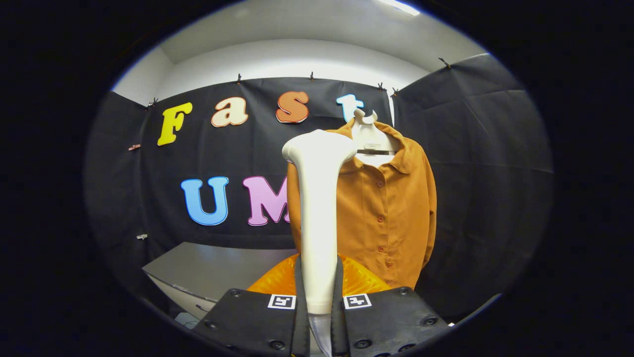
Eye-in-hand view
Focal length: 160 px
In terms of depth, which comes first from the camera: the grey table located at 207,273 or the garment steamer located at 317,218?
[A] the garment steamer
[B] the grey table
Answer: A
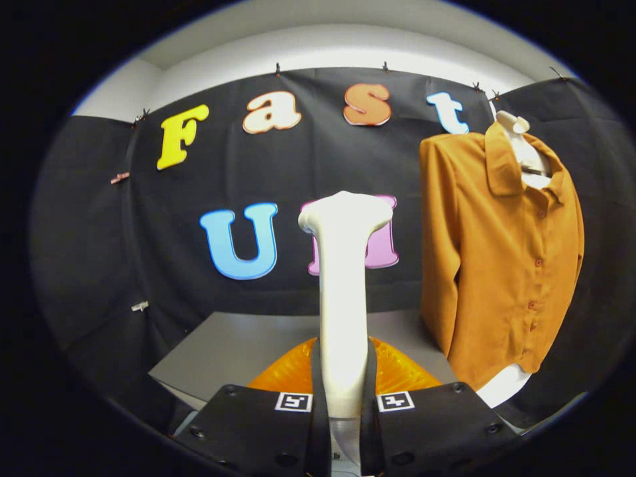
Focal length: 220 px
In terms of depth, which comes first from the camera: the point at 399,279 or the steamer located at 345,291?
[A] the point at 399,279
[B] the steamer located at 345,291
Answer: B
